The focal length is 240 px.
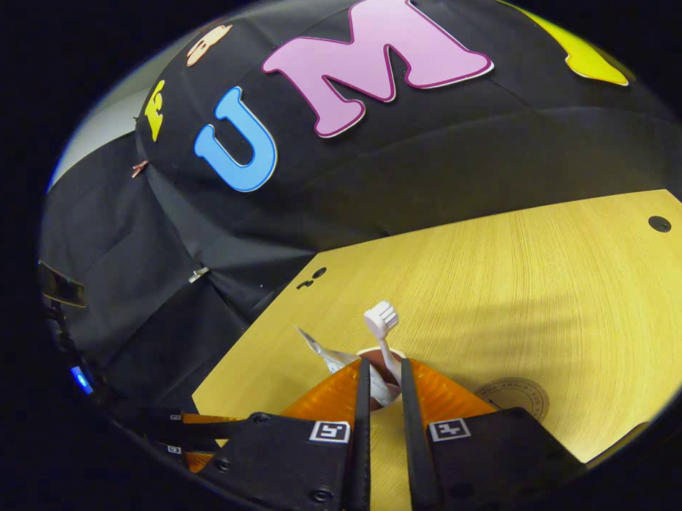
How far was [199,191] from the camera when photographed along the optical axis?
74.6 centimetres

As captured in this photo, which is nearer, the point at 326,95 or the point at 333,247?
the point at 326,95

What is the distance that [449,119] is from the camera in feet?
0.945

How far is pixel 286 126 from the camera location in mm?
421

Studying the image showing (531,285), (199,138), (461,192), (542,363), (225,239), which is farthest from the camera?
(225,239)

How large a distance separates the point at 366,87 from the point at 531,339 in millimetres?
480

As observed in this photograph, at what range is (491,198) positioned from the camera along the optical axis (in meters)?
0.370

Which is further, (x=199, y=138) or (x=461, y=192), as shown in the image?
(x=199, y=138)

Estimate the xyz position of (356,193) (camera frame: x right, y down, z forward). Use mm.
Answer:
(33, -161, 510)

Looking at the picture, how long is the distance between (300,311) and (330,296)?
87mm

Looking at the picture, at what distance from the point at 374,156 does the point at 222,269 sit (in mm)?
866

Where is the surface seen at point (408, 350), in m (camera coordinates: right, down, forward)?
(0.086, 0.143, 0.272)

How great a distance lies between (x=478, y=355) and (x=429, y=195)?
359 mm

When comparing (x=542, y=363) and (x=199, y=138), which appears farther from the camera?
(x=199, y=138)

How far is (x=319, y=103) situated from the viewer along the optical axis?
355 mm

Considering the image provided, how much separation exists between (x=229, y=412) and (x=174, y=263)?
810 millimetres

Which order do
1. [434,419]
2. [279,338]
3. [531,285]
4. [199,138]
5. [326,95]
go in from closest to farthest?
[434,419] < [531,285] < [326,95] < [279,338] < [199,138]

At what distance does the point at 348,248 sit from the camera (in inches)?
26.59

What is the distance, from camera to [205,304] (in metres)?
0.955

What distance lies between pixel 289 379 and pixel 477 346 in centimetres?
31.8

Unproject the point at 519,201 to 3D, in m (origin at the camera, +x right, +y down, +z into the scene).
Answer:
(0.341, -0.126, 0.340)

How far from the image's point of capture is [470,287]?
0.295 m

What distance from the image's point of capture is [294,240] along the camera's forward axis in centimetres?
75.1
